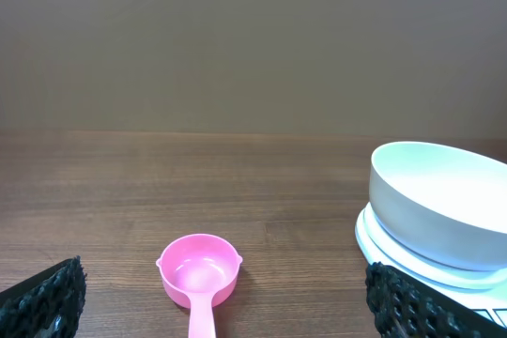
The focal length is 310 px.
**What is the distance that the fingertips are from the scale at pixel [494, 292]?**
31.2 centimeters

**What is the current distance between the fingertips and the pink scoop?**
22.5 centimeters

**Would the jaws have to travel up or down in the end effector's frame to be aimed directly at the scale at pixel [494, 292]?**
down

